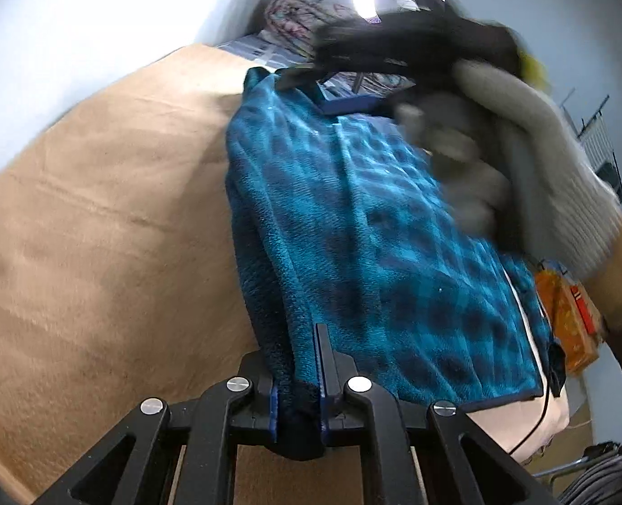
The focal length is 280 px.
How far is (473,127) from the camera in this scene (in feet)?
0.349

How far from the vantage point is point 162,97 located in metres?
0.264

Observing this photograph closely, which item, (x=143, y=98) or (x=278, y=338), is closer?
(x=278, y=338)

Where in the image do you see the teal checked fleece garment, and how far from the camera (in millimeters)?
[367, 255], 217 millimeters

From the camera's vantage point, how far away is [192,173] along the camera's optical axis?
0.719 ft

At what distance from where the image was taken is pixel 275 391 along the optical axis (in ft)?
0.268

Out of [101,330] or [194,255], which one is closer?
[101,330]

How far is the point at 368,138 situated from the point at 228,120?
0.200 m

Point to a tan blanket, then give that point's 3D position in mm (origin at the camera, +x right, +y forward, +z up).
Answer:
[83,245], at (-143, 135, 6)

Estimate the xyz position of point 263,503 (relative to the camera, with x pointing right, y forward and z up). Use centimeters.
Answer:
(-2.3, 10.2, -13.2)

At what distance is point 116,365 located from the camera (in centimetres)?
11.0

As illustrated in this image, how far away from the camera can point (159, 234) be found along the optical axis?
17.0 cm

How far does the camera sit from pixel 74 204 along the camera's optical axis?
0.145m

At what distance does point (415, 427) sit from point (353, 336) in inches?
4.52

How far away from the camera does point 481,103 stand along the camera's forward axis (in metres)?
0.097

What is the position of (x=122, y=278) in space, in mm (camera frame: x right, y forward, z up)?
(-112, 140, -14)

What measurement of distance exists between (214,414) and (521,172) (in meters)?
0.152

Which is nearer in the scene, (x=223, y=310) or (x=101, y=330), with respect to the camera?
(x=101, y=330)

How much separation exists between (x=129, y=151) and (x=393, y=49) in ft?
0.725
